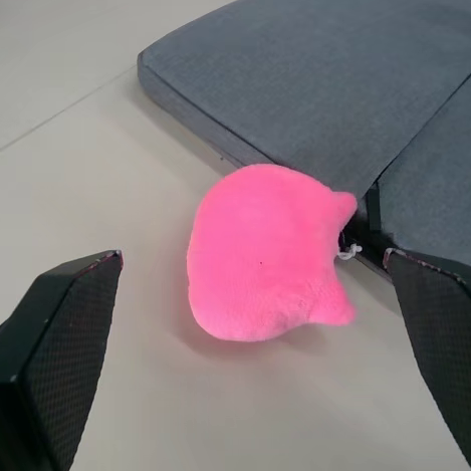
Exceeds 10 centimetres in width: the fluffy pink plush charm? No
